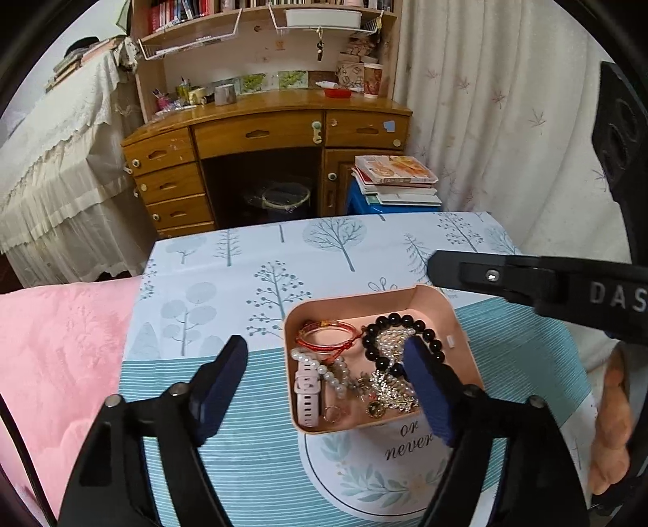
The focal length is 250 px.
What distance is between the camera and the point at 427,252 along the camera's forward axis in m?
0.360

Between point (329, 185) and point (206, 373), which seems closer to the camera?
point (206, 373)

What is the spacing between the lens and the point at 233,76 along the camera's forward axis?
3.129 feet

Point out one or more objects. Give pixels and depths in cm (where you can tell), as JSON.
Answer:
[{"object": "red bangle", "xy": [324, 335]}, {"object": "black bead bracelet", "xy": [421, 328]}, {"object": "pink tray", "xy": [466, 349], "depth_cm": 21.2}, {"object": "small ring", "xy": [333, 414]}, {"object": "round white mat", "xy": [377, 474], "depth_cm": 17.4}, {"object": "wooden desk", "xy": [263, 134], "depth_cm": 80.2}]

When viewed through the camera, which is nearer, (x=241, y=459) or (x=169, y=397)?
(x=169, y=397)

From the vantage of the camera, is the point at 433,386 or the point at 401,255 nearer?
the point at 433,386

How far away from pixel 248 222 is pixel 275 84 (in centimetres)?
80.2

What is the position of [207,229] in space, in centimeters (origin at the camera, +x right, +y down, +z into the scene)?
(-54.7, -22.0, 109.3)

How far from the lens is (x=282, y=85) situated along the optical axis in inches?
41.66

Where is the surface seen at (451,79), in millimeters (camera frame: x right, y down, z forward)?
(430, -651, 548)

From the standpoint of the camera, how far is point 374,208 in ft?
2.481

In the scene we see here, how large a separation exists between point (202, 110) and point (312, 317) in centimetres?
104.5

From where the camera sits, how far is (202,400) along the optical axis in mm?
67

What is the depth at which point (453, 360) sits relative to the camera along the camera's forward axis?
9.15 inches

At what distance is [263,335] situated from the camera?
0.887ft

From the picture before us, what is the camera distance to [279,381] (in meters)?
0.238

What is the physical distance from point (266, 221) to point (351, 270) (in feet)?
3.192

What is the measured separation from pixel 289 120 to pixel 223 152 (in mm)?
284
